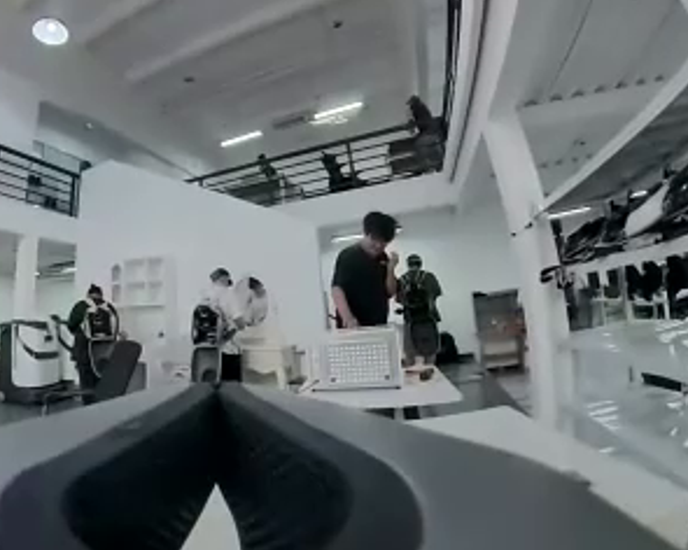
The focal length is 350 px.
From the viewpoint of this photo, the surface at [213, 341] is 3.13 m away.
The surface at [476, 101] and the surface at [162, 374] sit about 4.38 m from each other.
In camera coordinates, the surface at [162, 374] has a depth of 3.94 m.
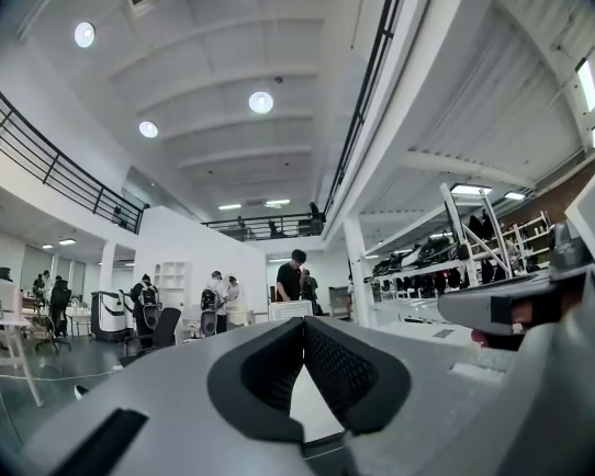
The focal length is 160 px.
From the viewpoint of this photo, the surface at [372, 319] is 2.52 m away.
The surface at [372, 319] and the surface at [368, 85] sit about 3.67 m from each other.
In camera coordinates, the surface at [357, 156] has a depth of 1.95 m.
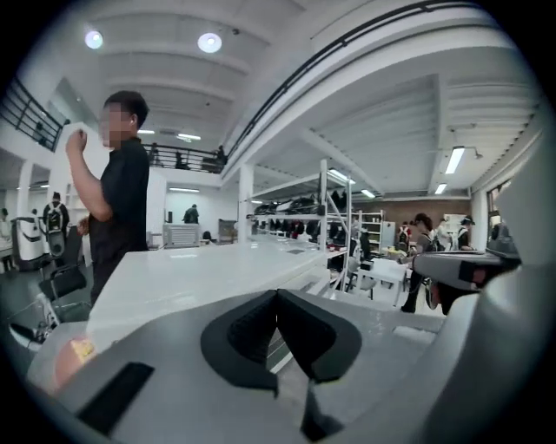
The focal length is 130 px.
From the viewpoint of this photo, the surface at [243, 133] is 3.44 m away.
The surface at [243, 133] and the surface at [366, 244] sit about 4.67 m from each other.
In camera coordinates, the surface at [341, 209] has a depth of 1.66 m.
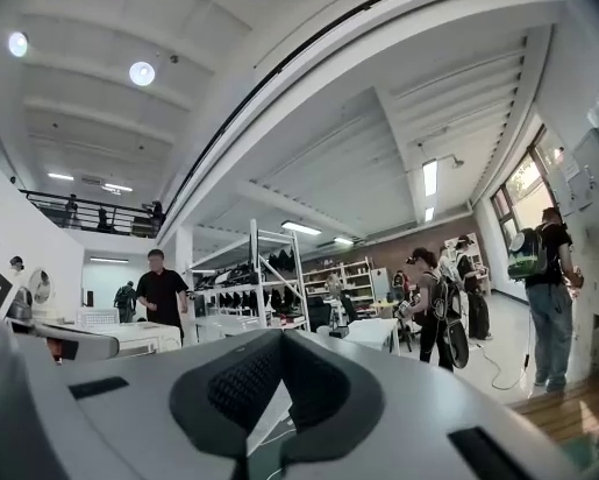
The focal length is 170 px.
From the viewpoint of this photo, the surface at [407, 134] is 1.82 m away.
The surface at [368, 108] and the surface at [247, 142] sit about 1.24 m from each other.
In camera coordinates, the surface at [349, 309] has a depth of 3.37 m.
